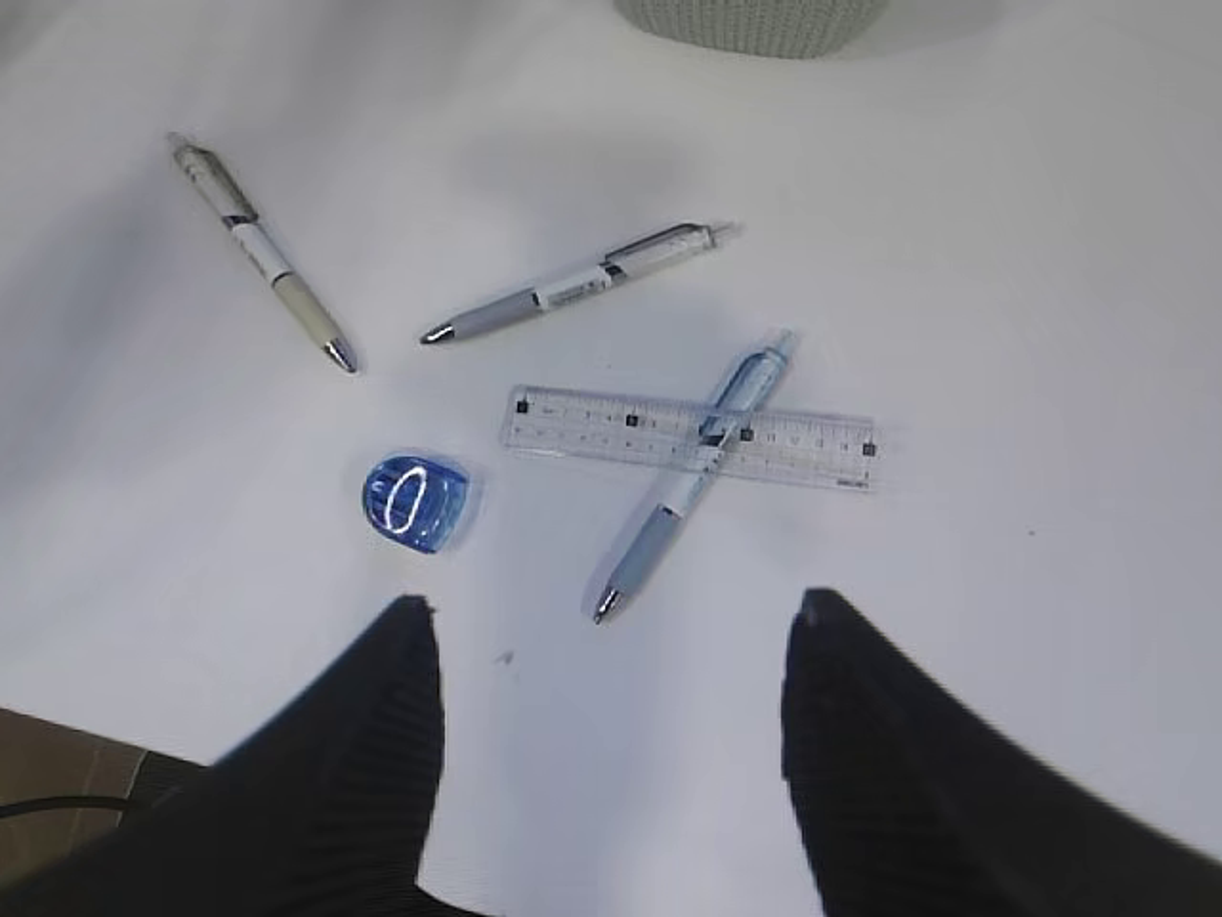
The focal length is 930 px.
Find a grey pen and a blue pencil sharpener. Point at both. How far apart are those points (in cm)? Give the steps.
Grey pen: pixel (575, 285), depth ~ 41.3 cm
Blue pencil sharpener: pixel (415, 501), depth ~ 39.1 cm
Gap across the image ~ 11.4 cm
Depth gap = 41.3 - 39.1 = 2.2 cm
Total distance = sqrt(gap across the image**2 + depth gap**2) = sqrt(11.4**2 + 2.2**2) = 11.6 cm
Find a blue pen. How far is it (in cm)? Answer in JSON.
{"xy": [692, 480], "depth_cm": 39.3}
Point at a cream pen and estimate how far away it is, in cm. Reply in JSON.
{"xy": [258, 251], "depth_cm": 42.8}
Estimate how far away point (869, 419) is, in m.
0.400
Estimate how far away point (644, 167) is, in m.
0.431
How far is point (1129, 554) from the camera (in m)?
0.383
